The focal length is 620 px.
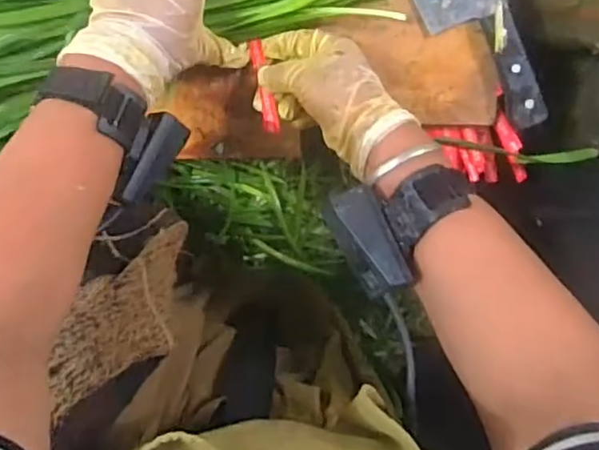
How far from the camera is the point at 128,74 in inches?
15.35

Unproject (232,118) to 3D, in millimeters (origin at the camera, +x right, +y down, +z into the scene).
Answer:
(-60, -97, 535)

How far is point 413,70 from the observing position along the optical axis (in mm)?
523

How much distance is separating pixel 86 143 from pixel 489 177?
372 millimetres

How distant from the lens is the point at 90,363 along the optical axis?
446 mm

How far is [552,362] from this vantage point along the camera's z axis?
0.359 meters

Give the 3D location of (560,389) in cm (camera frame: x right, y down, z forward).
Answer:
(13.8, 8.3, 35.2)

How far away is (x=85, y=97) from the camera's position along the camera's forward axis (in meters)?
0.372

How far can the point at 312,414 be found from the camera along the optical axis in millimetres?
485

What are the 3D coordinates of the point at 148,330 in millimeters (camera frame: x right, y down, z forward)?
(-111, 72, 466)

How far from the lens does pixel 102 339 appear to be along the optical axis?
450 millimetres

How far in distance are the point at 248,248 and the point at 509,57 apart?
0.359 metres

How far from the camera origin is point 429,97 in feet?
1.760

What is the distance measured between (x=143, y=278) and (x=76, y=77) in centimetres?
16.9

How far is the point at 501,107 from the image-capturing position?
1.765 ft

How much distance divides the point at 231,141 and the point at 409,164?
183mm

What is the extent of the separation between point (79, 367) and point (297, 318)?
8.68 inches

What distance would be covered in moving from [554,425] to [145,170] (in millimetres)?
290
